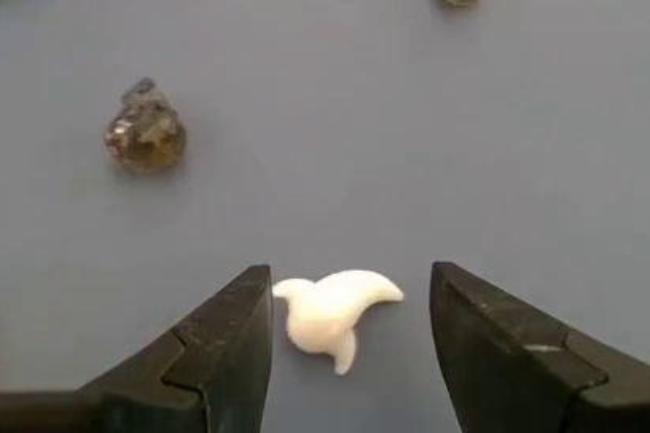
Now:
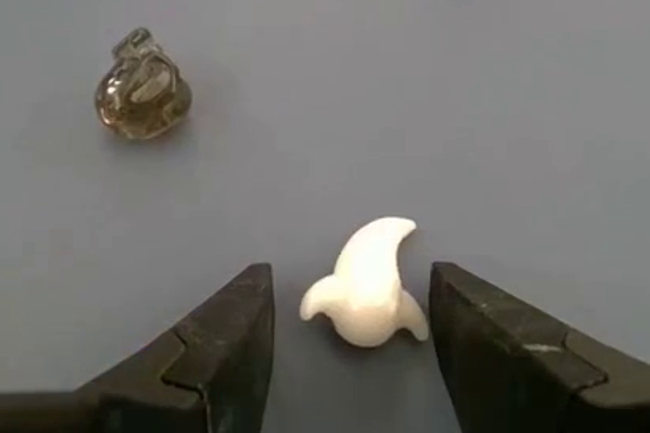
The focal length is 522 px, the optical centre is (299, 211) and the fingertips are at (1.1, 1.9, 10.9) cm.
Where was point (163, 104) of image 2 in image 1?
[165, 143]
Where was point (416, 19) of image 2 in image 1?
[386, 72]
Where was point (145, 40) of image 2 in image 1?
[150, 89]
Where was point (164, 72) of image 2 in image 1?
[166, 118]
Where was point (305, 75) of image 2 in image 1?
[286, 120]
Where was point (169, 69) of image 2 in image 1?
[170, 115]
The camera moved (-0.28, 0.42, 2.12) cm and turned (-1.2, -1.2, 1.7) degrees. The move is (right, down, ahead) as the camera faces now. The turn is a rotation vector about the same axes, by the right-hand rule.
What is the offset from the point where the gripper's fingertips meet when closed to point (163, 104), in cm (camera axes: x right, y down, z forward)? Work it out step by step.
In image 1: (165, 143)
Lens distortion: small
Corrected for the turn = (165, 143) rotated by (1.2, 1.2, -1.7) degrees = (174, 136)
Shift in y = 136 − 104 = 32 px
Pixels from centre = 136 − 211 = -75 px
Depth = (focal length × move down − pixels from centre × move ahead) / shift = (522 × 0.42 − (-75) × 2.12) / 32 = (219.24 − (-159)) / 32 = 378.24 / 32 = 11.8 cm
Right of the camera = (x − centre x) × depth / focal length = (163 − 299) × 11.8 / 522 = -3.1 cm
Down from the camera = (y − centre y) × depth / focal length = (104 − 211) × 11.8 / 522 = -2.4 cm
Offset = (right, down, depth) − fingertips = (-3.1, -2.4, 11.8) − (1.1, 1.9, 10.9) = (-4.2, -4.3, 0.9) cm
Between the fingers? no
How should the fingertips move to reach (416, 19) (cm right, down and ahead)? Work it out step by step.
In image 1: (386, 72)
Lens distortion: small
Corrected for the turn = (386, 72) rotated by (1.2, 1.2, -1.7) degrees = (393, 57)
Shift in y = 57 − 19 = 38 px
Pixels from centre = 57 − 211 = -154 px
Depth = (focal length × move down − pixels from centre × move ahead) / shift = (522 × 0.42 − (-154) × 2.12) / 38 = (219.24 − (-326.48)) / 38 = 545.72 / 38 = 14.4 cm
Right of the camera = (x − centre x) × depth / focal length = (416 − 299) × 14.4 / 522 = 3.2 cm
Down from the camera = (y − centre y) × depth / focal length = (19 − 211) × 14.4 / 522 = -5.3 cm
Offset = (right, down, depth) − fingertips = (3.2, -5.3, 14.4) − (1.1, 1.9, 10.9) = (2.1, -7.2, 3.5) cm
Between the fingers? no
